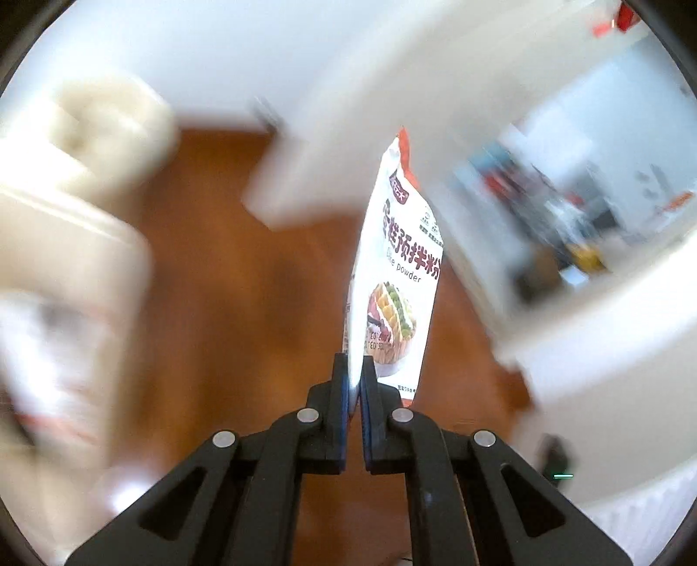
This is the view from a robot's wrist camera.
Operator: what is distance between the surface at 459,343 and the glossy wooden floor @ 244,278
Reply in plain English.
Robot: Around 67.0 centimetres, point to point.
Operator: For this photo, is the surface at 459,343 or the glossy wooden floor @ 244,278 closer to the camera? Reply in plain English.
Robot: The glossy wooden floor @ 244,278, by the look of it.
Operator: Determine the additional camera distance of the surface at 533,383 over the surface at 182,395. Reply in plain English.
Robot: The surface at 533,383 is farther by 63.5 centimetres.
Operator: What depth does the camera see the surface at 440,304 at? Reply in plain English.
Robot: It's 83.4 centimetres away.
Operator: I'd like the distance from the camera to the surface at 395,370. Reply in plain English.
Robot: Depth: 15.3 centimetres.
